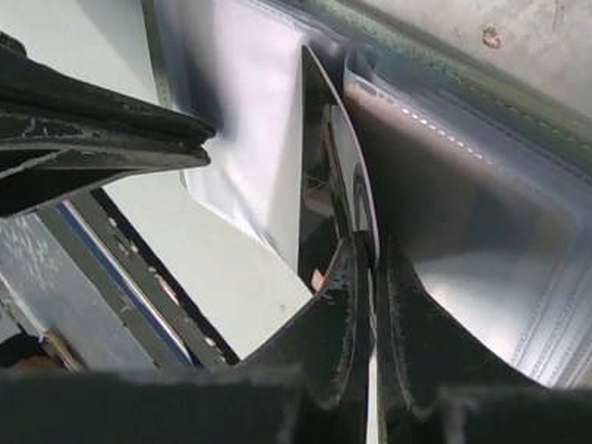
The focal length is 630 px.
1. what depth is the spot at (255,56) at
Estimated at 155 millimetres.
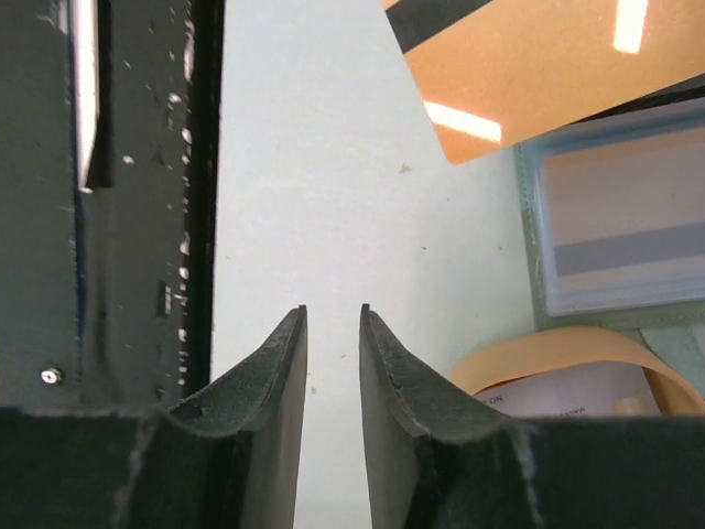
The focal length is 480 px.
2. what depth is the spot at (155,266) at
Estimated at 237 millimetres.
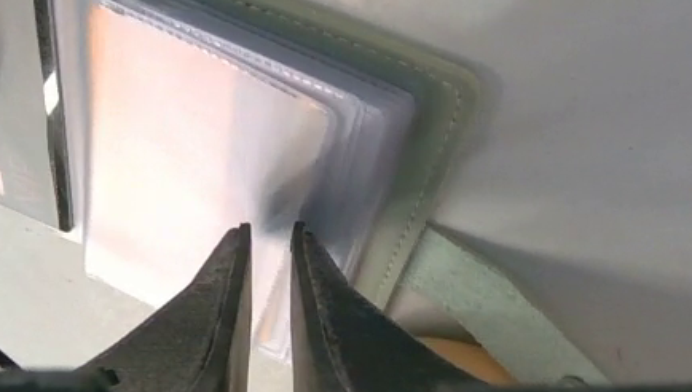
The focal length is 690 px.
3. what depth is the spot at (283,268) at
Estimated at 162 millimetres.
